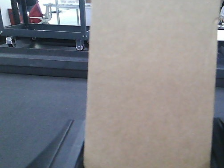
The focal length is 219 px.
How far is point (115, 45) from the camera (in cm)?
8.3
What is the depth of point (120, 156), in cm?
8.4
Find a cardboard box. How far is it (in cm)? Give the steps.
Location: (149, 84)
Edges: (88, 77), (215, 82)
Size in pixels = sqrt((215 - 88)**2 + (82 - 77)**2) = 127 px
Physical size ~ 4.9 cm
Depth = focal length * physical size / size in pixels = 219 * 4.9 / 127 = 8.4 cm
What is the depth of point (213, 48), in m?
0.083
